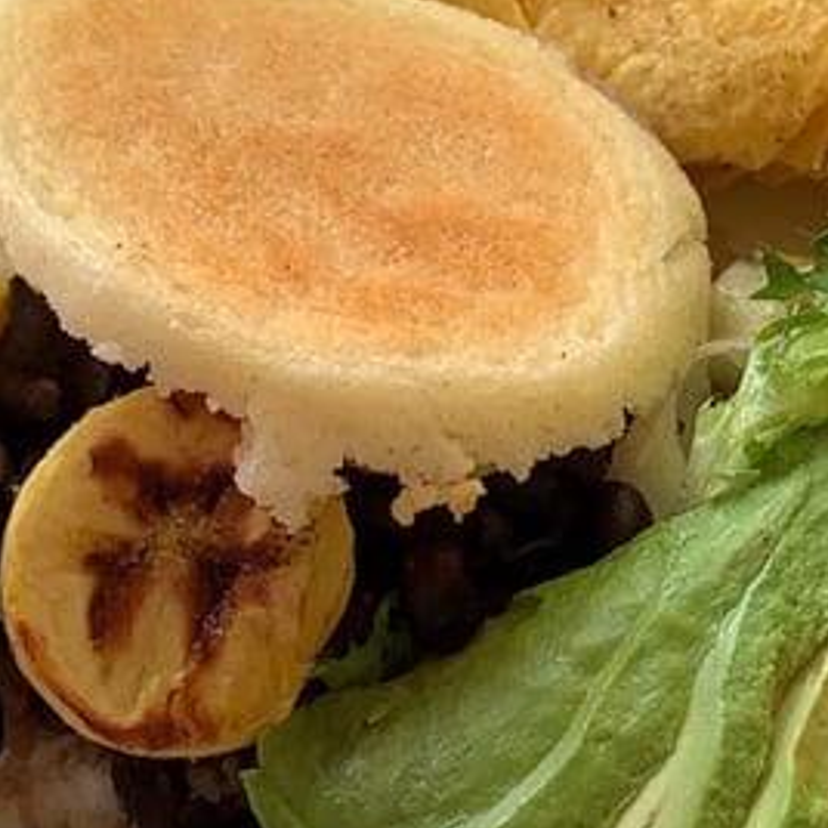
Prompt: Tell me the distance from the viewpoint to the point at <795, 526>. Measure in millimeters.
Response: 463 mm.

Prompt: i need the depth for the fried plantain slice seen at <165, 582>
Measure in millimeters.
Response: 473 mm.

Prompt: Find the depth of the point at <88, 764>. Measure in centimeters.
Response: 48.4 cm.

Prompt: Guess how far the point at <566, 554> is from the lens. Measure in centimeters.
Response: 48.9 cm.

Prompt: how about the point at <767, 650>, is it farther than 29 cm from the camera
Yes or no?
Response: Yes.

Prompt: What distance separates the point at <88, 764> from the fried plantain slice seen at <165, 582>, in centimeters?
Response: 2.8 cm.

